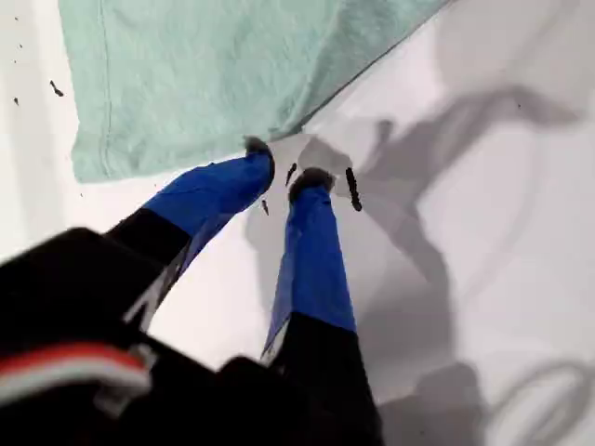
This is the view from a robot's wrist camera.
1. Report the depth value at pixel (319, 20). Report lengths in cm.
Maybe 16.7 cm.
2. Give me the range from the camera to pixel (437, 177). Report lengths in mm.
166 mm.
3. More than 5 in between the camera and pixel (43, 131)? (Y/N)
Y
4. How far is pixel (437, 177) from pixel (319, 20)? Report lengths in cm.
Straight line: 7.1 cm.
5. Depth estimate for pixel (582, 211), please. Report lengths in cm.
I'd estimate 14.8 cm.
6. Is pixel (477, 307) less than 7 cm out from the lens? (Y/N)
N
